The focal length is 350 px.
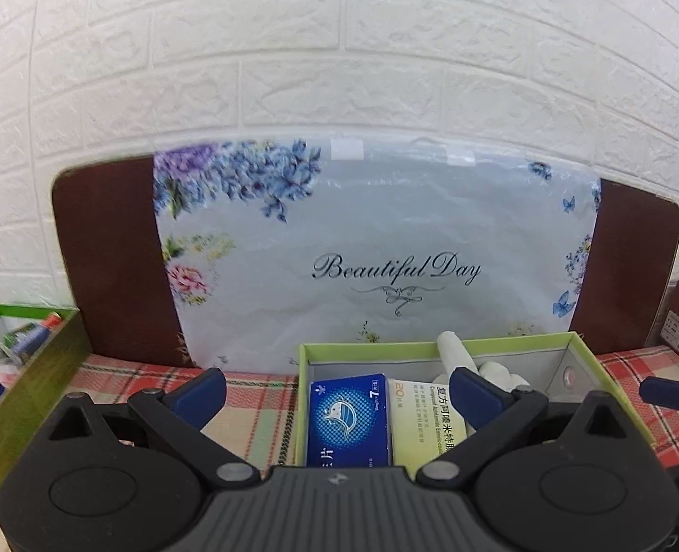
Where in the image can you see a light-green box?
(436, 342)

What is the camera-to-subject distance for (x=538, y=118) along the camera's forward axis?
0.30 m

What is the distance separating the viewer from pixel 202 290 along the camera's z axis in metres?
0.34

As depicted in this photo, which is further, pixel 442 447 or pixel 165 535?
pixel 442 447

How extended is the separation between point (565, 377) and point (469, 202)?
0.678ft

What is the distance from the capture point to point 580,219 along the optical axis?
0.32m

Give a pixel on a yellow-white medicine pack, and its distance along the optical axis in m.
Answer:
(425, 425), 0.228 m

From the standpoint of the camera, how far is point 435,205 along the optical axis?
31.4 centimetres

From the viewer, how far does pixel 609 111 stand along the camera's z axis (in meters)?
0.28

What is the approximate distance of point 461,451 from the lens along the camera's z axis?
0.07 meters

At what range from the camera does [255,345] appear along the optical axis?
1.229 ft

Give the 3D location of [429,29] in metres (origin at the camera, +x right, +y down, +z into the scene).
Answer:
(0.085, -0.234, 0.264)

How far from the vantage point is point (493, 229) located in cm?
32.4

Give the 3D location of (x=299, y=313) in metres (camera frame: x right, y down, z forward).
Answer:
(-0.041, 0.038, 0.357)

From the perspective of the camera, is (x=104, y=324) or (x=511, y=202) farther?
(x=104, y=324)

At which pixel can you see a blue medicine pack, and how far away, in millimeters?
(348, 416), 220 millimeters

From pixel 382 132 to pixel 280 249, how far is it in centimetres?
14.7

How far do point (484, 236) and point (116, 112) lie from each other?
0.41m

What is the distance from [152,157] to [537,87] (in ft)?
1.30

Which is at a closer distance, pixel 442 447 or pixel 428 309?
pixel 442 447
